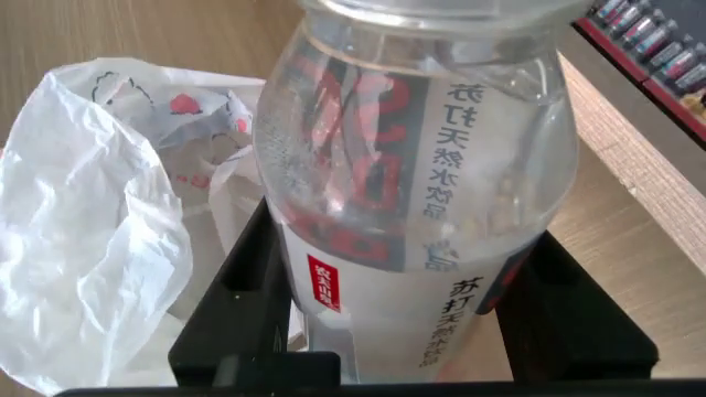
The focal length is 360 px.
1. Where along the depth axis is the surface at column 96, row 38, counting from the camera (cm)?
37.2cm or so.
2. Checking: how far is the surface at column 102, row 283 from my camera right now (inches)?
The depth is 7.5in.
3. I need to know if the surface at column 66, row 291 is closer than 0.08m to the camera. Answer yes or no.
No
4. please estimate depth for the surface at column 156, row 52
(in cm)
It's about 39.9cm away.
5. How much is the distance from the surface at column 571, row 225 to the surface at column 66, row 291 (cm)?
Close to 39.2cm.
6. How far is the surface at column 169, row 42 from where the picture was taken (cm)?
About 41.9cm.
